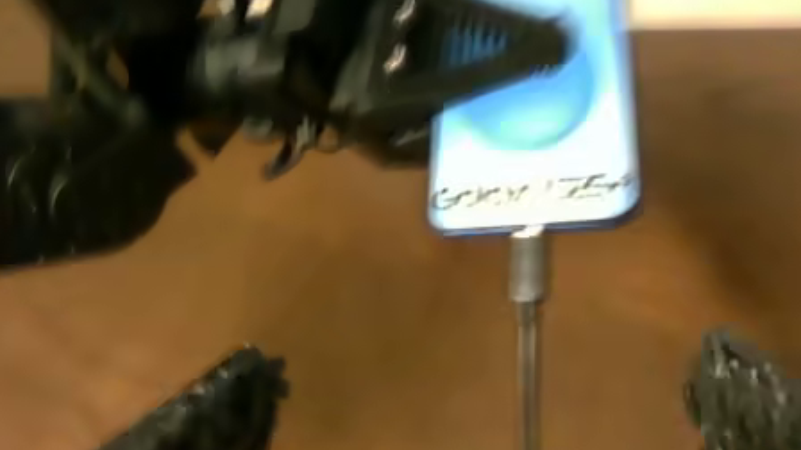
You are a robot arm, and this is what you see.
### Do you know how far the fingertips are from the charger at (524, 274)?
around 0.113 metres

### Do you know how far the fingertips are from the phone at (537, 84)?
around 0.144 metres

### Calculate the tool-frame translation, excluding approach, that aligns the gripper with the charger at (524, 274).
right by 0.020 metres, down by 0.044 metres

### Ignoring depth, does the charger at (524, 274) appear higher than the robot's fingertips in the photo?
yes

